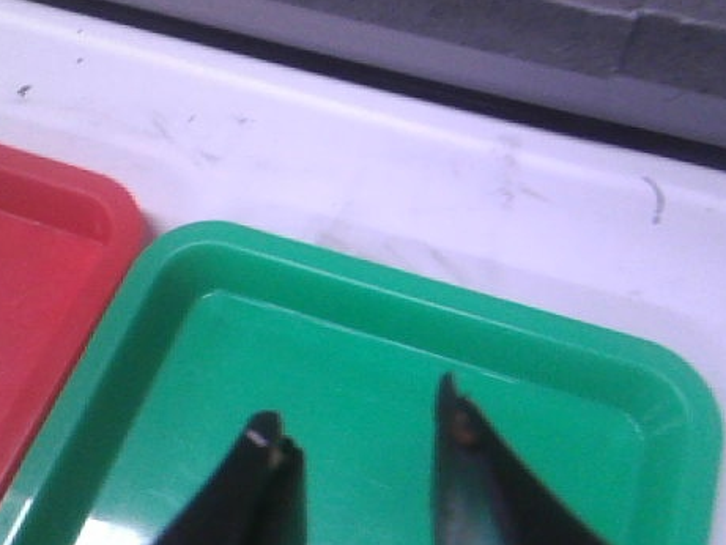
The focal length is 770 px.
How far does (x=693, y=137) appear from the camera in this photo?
0.395m

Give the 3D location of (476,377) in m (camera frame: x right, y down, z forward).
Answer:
(0.051, 0.047, 0.349)

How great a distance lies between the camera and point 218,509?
8.4 centimetres

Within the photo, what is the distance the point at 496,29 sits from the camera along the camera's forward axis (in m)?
0.352

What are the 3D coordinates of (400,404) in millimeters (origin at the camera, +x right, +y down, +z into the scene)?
(17, 58, 345)

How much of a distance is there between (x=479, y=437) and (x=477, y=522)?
0.059ft

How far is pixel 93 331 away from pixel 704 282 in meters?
0.278

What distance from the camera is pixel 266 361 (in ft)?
1.165

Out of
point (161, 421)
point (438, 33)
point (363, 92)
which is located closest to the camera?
point (161, 421)

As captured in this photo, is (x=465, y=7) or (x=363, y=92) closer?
(x=465, y=7)

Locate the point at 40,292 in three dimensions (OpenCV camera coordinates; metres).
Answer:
(-0.155, 0.009, 0.371)

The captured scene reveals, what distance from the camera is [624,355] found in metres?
0.321

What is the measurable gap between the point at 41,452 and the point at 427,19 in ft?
0.823

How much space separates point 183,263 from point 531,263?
0.540 feet

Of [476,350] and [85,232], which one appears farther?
[85,232]

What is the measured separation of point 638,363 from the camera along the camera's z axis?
0.319 m

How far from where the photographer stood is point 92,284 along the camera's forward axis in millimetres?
339

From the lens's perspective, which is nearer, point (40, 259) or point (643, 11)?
point (643, 11)

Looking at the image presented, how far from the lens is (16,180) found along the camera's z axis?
0.371 m

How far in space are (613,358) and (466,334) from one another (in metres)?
0.060

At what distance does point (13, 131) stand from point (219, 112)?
112 millimetres

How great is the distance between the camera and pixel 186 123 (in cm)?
42.0

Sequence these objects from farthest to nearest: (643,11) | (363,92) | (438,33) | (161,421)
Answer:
(363,92)
(438,33)
(161,421)
(643,11)
